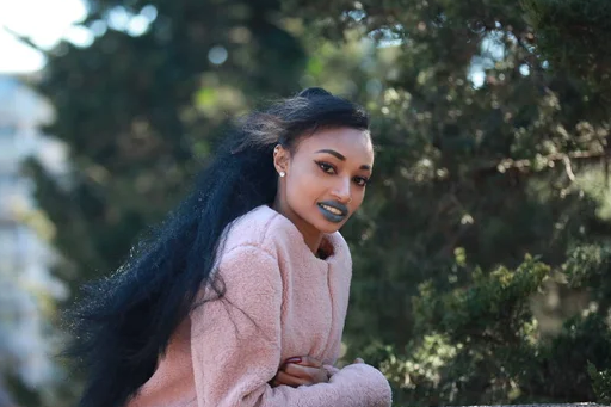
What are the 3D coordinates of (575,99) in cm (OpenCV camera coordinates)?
(121, -46, 573)

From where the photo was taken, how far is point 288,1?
23.1 feet

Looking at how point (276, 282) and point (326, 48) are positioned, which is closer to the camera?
point (276, 282)

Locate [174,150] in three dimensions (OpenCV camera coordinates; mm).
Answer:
(-1884, -757, 18399)

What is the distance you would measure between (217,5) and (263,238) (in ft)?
49.5

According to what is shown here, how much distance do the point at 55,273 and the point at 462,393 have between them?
13.6 meters

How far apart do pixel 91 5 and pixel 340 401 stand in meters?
16.0

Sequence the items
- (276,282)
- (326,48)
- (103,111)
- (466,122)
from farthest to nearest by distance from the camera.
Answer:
(103,111) > (326,48) > (466,122) > (276,282)

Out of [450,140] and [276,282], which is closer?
[276,282]

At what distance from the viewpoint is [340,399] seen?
11.3 ft

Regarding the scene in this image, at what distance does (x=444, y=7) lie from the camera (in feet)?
18.3

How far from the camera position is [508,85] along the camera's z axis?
19.3 ft

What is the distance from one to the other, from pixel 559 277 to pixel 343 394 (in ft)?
8.23

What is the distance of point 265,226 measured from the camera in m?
3.52

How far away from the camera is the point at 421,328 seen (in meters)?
5.70

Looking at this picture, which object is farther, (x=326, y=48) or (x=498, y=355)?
(x=326, y=48)

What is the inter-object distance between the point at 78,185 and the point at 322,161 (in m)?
16.0

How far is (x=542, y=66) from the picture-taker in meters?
5.45

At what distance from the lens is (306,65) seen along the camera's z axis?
18.3 meters

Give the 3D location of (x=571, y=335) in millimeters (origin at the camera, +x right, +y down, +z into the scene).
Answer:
(1082, 540, 5222)

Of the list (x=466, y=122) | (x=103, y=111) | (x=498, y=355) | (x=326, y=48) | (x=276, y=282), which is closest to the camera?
(x=276, y=282)

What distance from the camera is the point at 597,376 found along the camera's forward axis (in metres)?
4.33

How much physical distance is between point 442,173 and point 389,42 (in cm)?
72
